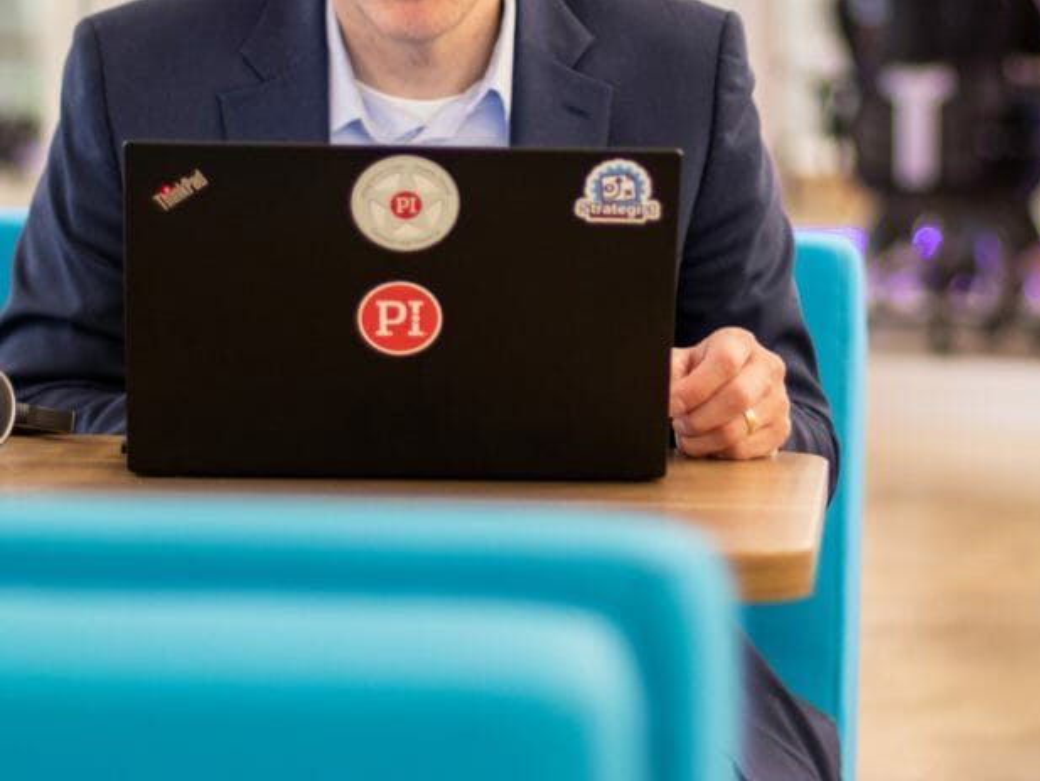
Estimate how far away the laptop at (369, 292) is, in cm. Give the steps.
Opposite edges: (124, 309), (676, 316)
Physical size ≈ 33.5 cm
Size in the image = √((676 − 124)² + (316 − 309)²) = 552 px
Focal length ≈ 4100 px
Depth = focal length × physical size ÷ size in the image = 4100 × 33.5 ÷ 552 = 248.8 cm
